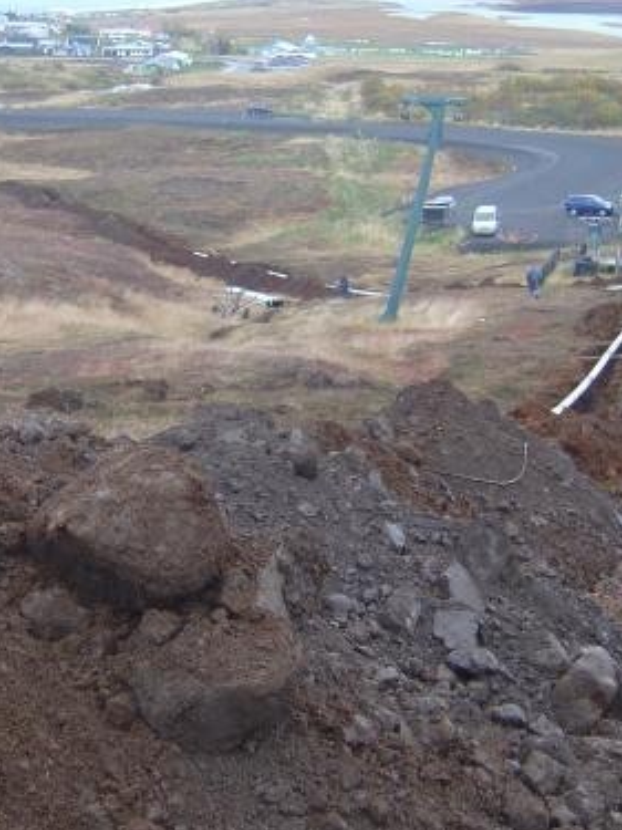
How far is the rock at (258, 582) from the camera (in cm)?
689.8
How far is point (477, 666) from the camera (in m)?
7.680
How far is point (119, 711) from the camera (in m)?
6.223
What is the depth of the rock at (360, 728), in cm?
654.3
